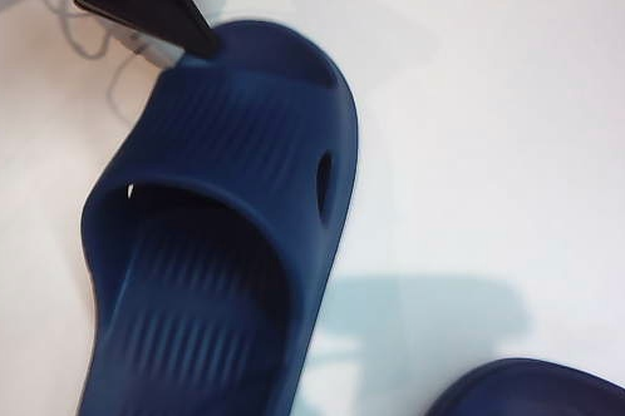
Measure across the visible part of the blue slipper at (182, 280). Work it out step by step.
Actual span ≈ 10.9 cm
Edges: (86, 253), (315, 318)
Span in pixels = √((315 - 86)² + (318 - 253)²) = 238 px
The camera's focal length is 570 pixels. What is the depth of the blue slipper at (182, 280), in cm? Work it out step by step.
Distance from the camera = focal length · actual span / span in pixels = 570 · 10.9 / 238 = 26.1 cm
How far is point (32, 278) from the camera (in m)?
0.327
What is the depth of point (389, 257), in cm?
27.4
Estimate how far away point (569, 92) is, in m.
0.283
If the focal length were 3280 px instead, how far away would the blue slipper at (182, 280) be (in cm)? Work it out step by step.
Distance from the camera = focal length · actual span / span in pixels = 3280 · 10.9 / 238 = 150.2 cm
